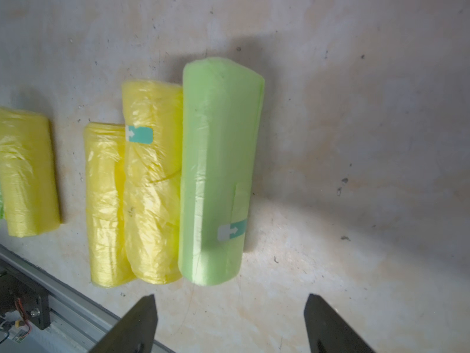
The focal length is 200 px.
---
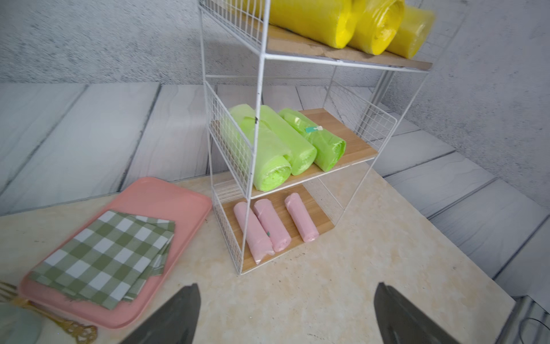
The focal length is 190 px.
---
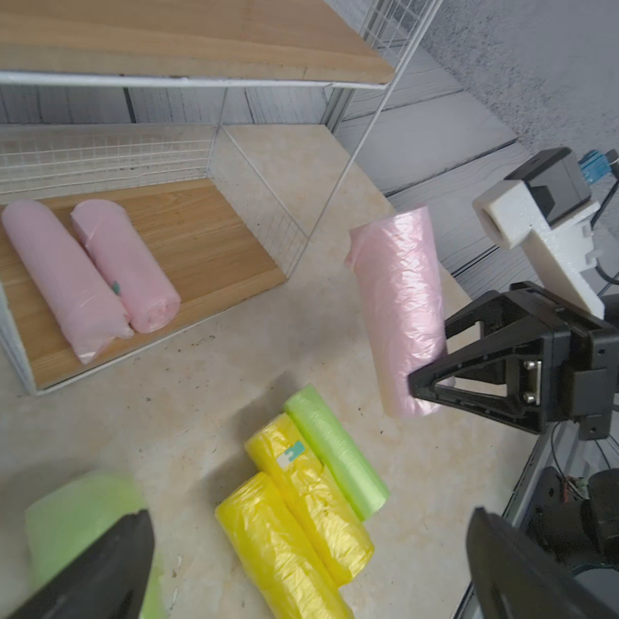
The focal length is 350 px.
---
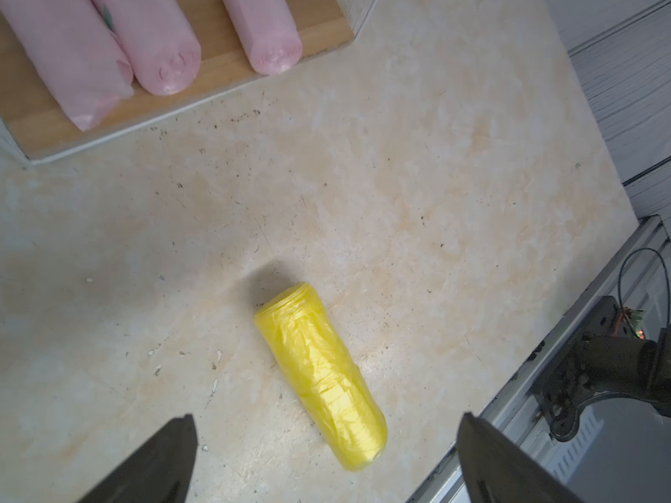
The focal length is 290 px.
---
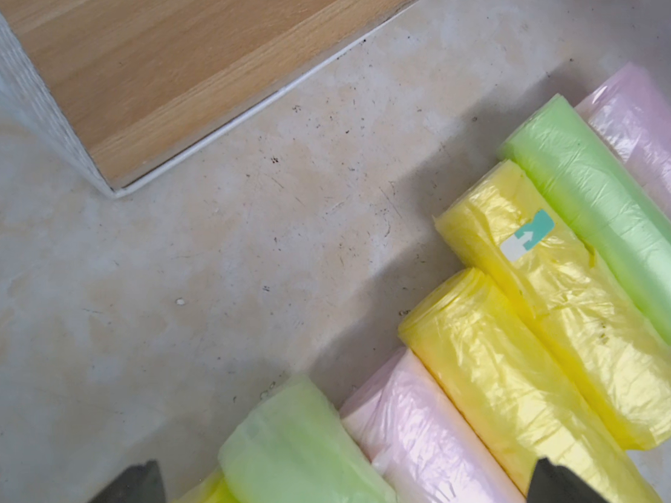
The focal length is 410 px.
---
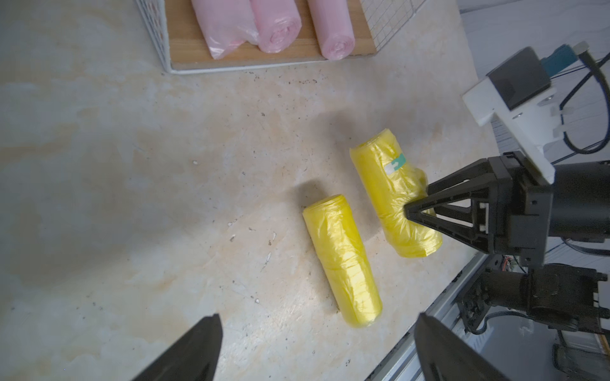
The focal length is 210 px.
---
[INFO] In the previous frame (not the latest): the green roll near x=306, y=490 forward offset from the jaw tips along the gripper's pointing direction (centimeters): 3.6
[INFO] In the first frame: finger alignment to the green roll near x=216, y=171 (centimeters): 1.0 to the left; 4.5 up
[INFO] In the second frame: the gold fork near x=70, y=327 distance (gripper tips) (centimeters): 43.5
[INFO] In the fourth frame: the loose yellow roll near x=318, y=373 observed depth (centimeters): 24.7
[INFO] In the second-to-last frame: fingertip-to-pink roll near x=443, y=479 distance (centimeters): 9.7
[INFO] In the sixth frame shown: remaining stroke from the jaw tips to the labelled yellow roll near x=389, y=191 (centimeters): 14.3
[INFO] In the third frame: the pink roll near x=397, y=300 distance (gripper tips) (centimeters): 14.9
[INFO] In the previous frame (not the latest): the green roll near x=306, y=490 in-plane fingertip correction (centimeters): 1.1 to the left; 5.7 down
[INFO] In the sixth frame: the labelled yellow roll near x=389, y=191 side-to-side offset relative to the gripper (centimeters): 8.1 to the right
